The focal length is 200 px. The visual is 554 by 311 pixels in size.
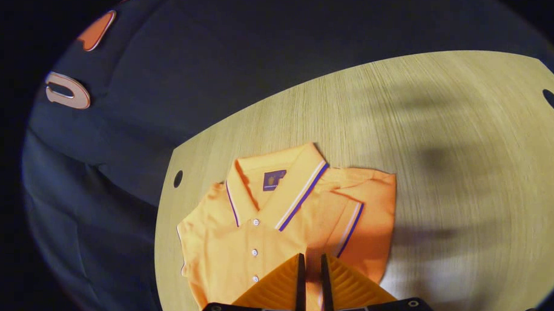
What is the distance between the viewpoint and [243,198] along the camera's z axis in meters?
0.27

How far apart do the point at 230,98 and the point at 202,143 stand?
162 mm

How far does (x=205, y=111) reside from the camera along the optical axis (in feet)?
1.36

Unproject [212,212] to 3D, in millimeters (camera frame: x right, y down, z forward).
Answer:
(-113, 106, 303)

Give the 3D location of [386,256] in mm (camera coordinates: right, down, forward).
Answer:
(97, 103, 131)

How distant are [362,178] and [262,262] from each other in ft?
0.55

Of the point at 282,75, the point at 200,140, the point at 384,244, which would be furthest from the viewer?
the point at 200,140

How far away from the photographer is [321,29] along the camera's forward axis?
204 mm

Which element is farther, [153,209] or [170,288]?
[153,209]

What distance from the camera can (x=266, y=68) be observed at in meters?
0.29

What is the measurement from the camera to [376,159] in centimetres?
18.8

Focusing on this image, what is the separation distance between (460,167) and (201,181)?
0.43 m

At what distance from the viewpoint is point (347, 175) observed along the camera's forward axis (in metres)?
0.19

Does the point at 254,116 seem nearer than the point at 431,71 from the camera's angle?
No

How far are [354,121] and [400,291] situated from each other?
0.23 m

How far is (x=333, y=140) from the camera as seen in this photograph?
0.23m

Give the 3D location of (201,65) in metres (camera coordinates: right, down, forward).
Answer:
(-0.130, -0.170, 0.272)

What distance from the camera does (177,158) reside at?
1.831 ft

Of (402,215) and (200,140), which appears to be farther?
(200,140)

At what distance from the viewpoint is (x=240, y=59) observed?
0.880 ft

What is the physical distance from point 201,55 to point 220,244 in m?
0.33

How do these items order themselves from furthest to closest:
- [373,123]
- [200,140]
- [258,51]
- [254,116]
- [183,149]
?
1. [183,149]
2. [200,140]
3. [254,116]
4. [258,51]
5. [373,123]

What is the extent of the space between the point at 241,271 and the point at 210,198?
0.491ft
